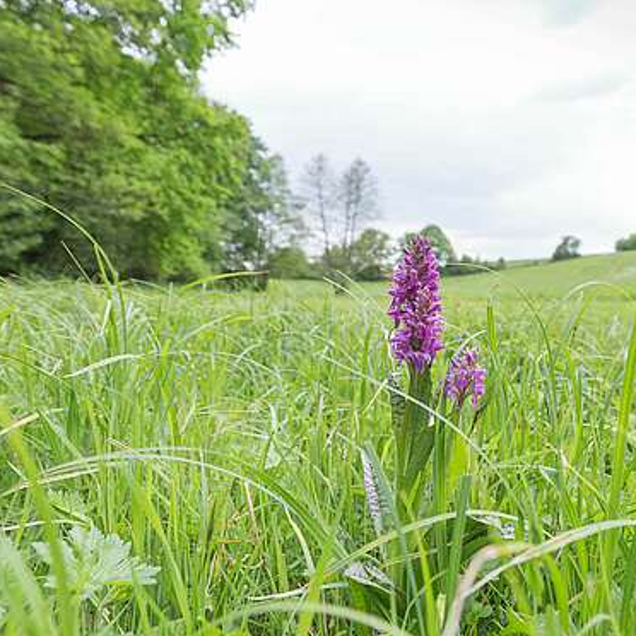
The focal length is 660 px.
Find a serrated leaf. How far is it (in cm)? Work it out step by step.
Position in the image: (96, 561)
Edge pixels: (33, 547), (158, 571)
Size in pixels = √((158 - 33)² + (571 - 547)²) = 127 px
Real size ≈ 8.0 cm
Distance = focal length × real size / size in pixels = 660 × 8.0 / 127 = 41.6 cm
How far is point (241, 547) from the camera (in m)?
0.434
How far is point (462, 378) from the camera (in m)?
0.429
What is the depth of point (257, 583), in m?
0.429
